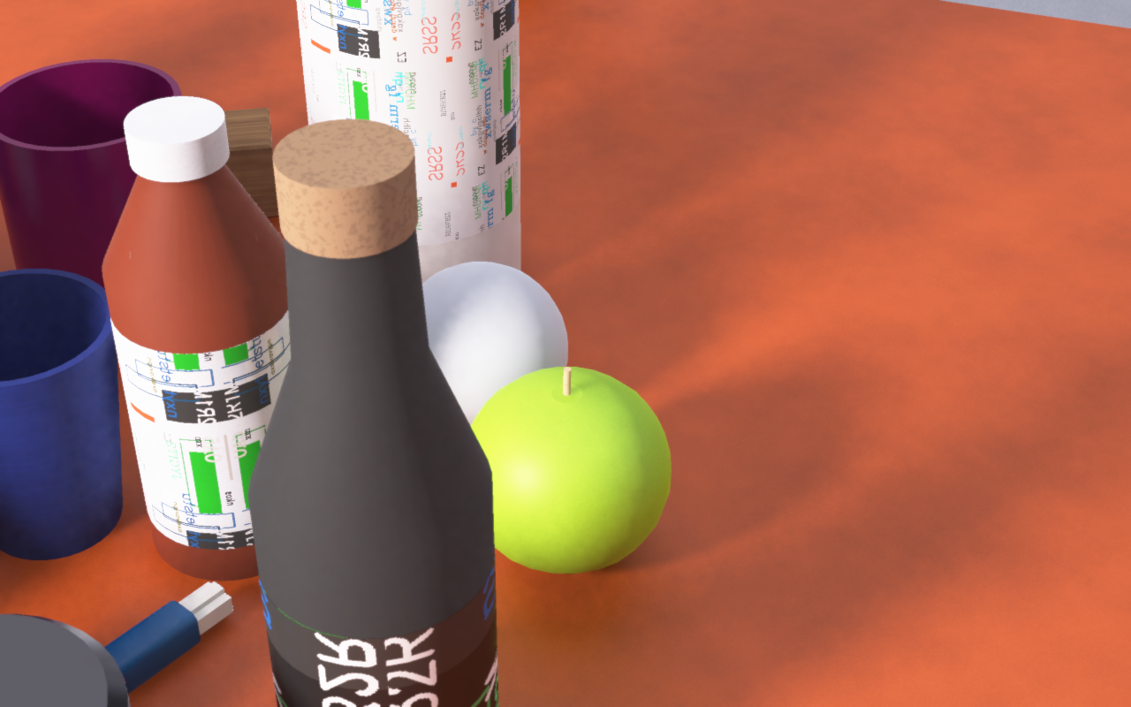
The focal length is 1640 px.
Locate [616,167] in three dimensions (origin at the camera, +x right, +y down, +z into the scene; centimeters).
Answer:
(2.5, -9.1, 80.2)

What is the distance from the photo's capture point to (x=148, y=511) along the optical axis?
1.887 ft

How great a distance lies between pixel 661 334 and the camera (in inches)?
27.18

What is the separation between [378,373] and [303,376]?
1.8 centimetres

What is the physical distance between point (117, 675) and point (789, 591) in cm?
25.5

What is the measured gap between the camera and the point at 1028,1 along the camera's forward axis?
2.709 m

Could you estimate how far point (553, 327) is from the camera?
0.608 meters

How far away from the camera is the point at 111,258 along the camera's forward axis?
1.682 ft

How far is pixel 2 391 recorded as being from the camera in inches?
20.52

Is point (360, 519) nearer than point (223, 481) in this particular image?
Yes

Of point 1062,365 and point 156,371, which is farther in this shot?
point 1062,365

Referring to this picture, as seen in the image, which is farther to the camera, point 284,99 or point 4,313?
point 284,99

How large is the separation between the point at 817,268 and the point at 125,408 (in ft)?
1.000

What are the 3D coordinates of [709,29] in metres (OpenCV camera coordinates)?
(0.082, -0.183, 0.927)

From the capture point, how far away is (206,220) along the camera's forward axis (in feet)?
1.639

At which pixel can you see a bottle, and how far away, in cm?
(196, 333), 50.8 cm

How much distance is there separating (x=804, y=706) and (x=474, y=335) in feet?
0.574

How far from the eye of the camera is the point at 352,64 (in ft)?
2.055
